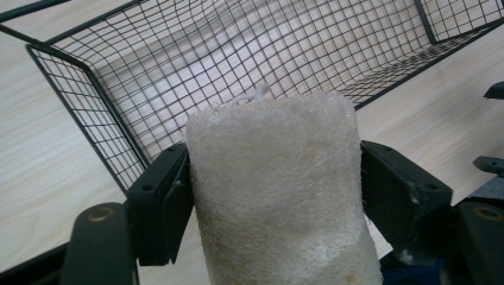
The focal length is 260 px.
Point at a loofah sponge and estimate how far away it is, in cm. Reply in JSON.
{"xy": [275, 150], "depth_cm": 7.4}
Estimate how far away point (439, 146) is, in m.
0.33
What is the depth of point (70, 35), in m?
0.17
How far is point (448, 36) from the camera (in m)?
0.32
